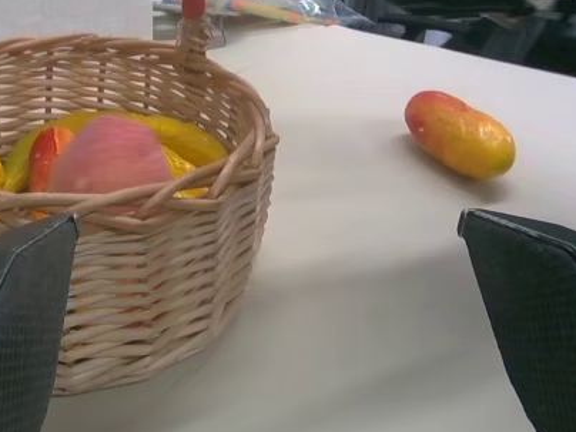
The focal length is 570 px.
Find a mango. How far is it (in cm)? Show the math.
Pixel: (458, 134)
Edge pixels: (407, 108), (511, 164)
Span in the image = √((511 − 407)² + (164 − 108)²) = 118 px
Actual span ≈ 9.1 cm
Distance from the camera = focal length × actual span / span in the image = 570 × 9.1 / 118 = 44.0 cm
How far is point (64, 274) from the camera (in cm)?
9.4
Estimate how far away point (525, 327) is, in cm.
8.3
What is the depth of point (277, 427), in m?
0.24
